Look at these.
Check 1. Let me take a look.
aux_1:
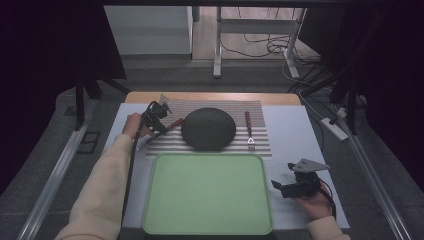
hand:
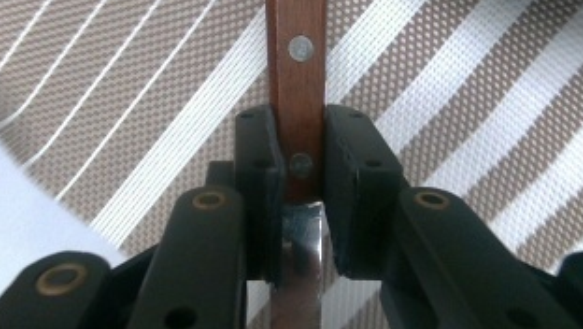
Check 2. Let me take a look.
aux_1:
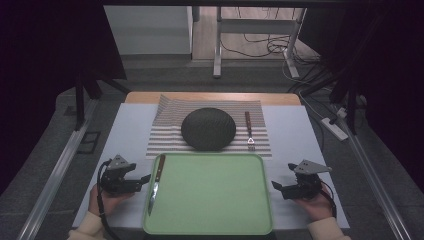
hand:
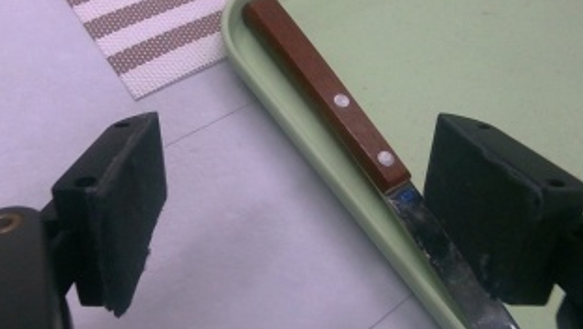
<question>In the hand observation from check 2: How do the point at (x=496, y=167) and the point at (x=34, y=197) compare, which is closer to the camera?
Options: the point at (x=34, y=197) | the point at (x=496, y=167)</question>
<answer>the point at (x=496, y=167)</answer>
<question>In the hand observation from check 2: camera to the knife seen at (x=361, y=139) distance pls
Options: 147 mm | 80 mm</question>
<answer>147 mm</answer>
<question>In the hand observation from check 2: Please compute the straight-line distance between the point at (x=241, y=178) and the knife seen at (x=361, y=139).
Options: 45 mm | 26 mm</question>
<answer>45 mm</answer>
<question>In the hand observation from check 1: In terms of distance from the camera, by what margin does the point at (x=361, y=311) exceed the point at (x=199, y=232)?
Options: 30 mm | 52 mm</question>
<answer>52 mm</answer>
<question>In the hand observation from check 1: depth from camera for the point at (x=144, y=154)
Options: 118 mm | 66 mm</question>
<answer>118 mm</answer>
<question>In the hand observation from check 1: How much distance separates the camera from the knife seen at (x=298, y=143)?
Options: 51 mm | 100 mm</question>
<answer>100 mm</answer>
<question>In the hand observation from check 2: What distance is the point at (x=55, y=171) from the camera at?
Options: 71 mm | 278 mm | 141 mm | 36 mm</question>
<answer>141 mm</answer>
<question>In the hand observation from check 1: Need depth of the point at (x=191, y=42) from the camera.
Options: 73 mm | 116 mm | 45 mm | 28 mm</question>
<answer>116 mm</answer>
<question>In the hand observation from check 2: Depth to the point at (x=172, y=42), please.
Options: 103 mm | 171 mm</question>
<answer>171 mm</answer>
